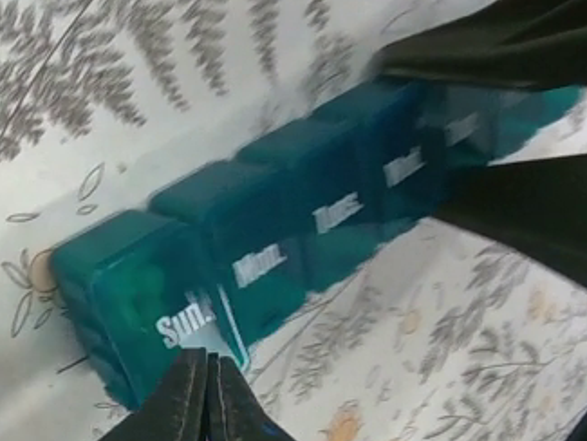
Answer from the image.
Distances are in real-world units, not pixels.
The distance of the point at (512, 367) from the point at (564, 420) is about eighty-nine millimetres.
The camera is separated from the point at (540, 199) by two hundred thirteen millimetres.
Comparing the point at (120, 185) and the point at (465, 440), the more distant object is the point at (465, 440).
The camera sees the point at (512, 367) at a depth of three hundred thirty-five millimetres.
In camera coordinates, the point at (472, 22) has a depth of two hundred five millimetres.
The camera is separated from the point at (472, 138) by two hundred twenty-two millimetres.
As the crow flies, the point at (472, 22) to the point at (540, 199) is fifty-four millimetres.
